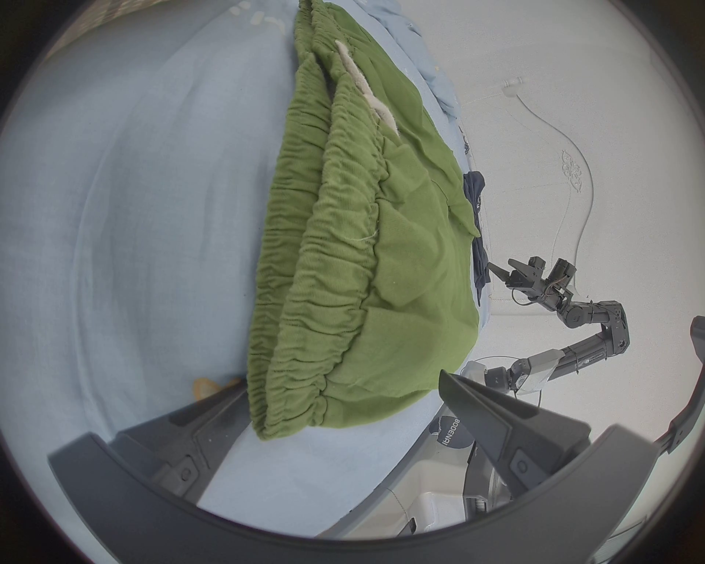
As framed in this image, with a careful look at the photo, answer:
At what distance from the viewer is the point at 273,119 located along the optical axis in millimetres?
78

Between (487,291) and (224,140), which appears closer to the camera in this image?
(224,140)

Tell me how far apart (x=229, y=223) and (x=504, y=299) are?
1054mm

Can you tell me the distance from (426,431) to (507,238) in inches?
36.56

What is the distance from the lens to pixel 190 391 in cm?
5.2

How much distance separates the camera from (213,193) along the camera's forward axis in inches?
2.40

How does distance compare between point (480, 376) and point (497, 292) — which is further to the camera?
point (497, 292)

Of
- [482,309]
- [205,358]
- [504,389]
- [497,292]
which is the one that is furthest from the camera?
[497,292]

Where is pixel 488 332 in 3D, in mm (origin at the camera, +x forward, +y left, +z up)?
(772, -651, -236)

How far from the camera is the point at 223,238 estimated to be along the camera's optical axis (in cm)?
6.5

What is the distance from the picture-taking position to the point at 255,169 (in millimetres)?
74

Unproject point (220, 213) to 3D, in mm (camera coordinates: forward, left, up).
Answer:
(64, 52, 27)

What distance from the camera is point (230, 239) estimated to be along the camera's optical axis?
0.067 m

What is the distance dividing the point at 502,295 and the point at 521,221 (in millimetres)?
369

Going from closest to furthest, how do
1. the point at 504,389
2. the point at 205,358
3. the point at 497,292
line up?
1. the point at 205,358
2. the point at 504,389
3. the point at 497,292

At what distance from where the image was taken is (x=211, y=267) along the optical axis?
62mm

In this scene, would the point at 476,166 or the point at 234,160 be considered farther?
the point at 476,166

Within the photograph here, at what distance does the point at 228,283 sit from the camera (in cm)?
6.7

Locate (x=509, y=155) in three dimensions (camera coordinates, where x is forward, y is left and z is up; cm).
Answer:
(69.7, -82.0, 65.9)

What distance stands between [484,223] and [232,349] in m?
1.097

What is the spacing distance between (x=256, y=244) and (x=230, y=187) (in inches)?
1.06

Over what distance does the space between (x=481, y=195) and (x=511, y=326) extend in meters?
0.672

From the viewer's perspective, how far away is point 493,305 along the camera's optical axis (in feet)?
2.631
